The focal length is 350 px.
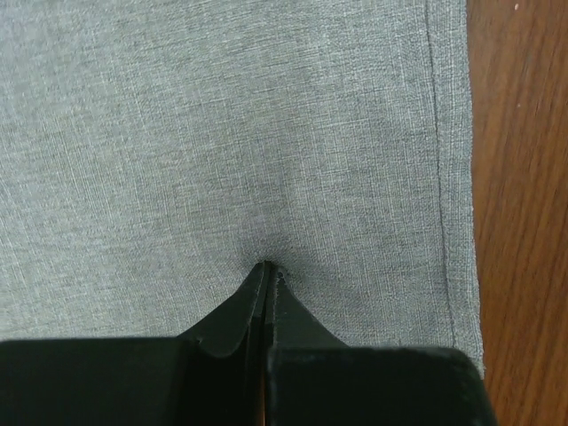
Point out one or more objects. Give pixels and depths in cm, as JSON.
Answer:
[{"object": "napkin", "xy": [222, 133], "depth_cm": 13.7}, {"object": "thin stitched hem", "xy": [438, 177], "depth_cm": 13.5}]

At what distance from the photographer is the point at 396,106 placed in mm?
130

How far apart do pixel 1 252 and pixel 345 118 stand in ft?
0.54

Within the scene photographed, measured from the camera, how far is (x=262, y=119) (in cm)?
13.5

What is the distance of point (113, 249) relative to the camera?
0.15m

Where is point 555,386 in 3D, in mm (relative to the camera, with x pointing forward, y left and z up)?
(156, -121, -78)

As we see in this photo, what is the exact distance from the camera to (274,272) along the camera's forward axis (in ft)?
0.44

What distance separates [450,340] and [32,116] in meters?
0.20

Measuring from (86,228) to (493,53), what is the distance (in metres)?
0.18

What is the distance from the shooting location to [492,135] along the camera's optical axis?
0.440ft

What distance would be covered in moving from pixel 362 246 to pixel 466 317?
0.06m

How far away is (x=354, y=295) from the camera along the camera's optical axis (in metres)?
0.15

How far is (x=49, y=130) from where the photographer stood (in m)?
0.14

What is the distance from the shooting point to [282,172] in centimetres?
13.9

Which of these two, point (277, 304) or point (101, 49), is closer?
point (277, 304)

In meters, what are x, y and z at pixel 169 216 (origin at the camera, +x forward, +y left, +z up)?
(0.145, 0.051, 0.000)
